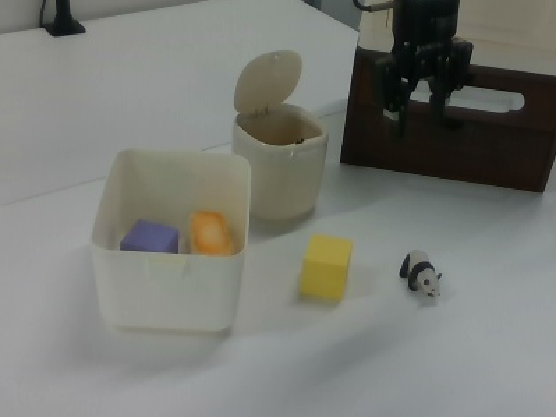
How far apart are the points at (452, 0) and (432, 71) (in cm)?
9.1
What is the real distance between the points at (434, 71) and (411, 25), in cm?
7.8
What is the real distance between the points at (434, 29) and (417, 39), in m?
0.02
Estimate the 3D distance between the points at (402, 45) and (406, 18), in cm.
3.1
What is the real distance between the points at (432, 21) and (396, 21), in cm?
4.5
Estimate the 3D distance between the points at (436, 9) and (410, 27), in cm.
3.5
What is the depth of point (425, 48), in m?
0.97
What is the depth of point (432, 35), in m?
0.94
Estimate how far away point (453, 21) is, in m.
0.95
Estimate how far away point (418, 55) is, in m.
0.97
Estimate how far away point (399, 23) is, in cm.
95.2
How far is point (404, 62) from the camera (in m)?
0.97
